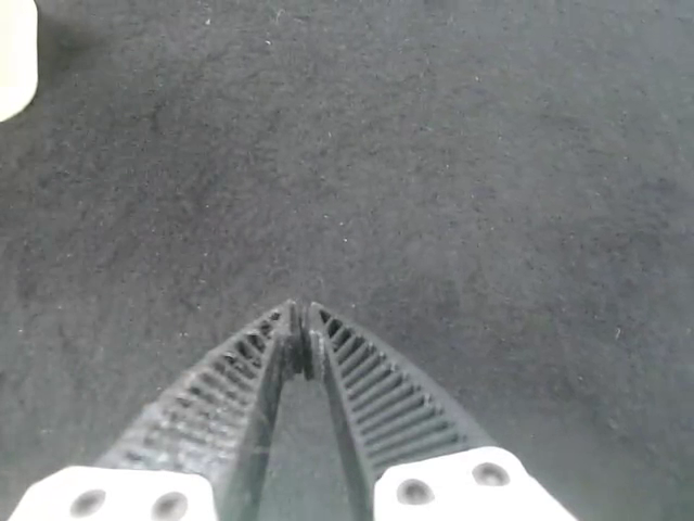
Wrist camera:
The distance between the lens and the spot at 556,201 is 19 cm.
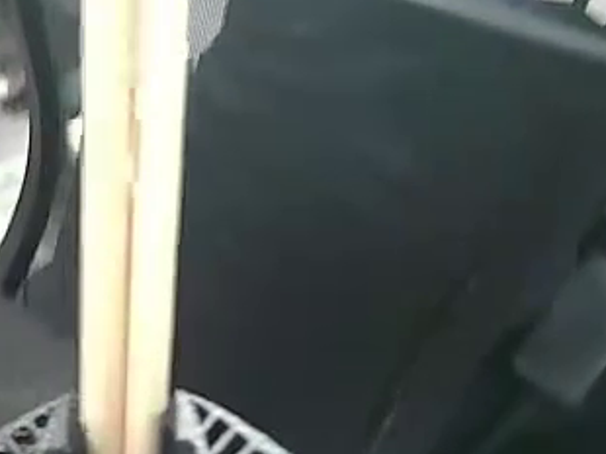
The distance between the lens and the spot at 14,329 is 45 cm.
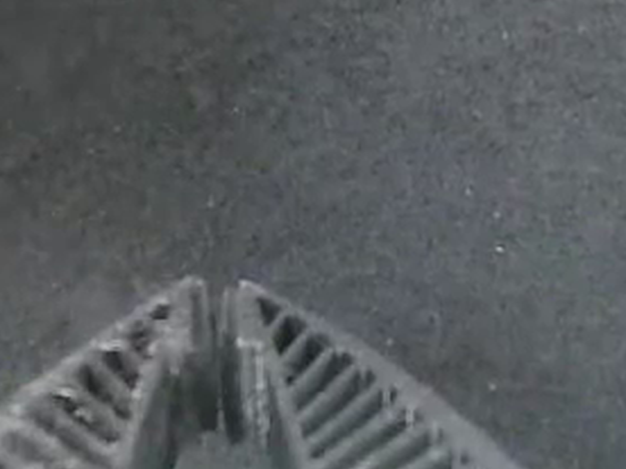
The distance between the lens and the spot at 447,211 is 19 cm.
